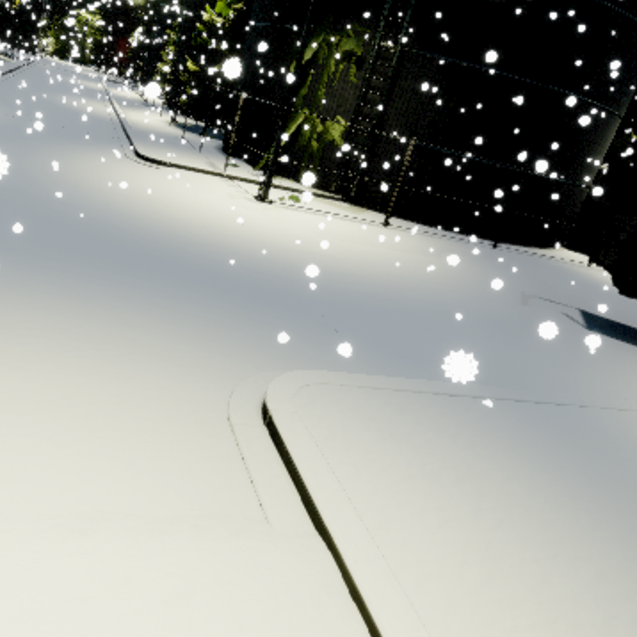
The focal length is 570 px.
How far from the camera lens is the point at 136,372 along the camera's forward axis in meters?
6.78

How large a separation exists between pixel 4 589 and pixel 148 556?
1.02 metres

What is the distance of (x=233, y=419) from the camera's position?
638 cm

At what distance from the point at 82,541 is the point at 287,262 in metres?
9.79

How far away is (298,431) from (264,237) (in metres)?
9.55

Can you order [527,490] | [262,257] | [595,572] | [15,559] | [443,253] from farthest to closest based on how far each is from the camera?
[443,253], [262,257], [527,490], [595,572], [15,559]

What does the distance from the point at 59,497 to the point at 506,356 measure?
356 inches

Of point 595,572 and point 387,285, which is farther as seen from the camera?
point 387,285

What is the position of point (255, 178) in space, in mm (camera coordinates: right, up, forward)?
(-2596, 5501, 22125)

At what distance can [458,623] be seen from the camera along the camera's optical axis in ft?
14.6

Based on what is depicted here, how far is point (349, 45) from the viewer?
865 inches

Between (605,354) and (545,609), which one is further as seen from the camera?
(605,354)

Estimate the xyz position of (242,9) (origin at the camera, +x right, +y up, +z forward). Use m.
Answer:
(-4.75, 18.76, 33.93)

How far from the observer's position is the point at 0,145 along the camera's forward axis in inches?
653

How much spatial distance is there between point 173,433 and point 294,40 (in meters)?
21.8

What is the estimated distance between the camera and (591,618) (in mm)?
5016

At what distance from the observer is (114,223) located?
12330mm

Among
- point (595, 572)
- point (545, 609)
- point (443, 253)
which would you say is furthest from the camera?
point (443, 253)

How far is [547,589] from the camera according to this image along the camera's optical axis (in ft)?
17.0

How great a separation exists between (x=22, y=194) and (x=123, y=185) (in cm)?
394

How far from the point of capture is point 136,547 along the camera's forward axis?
13.9ft

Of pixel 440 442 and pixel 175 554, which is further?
pixel 440 442

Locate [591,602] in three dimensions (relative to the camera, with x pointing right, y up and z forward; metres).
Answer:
(2.25, -2.39, 5.21)
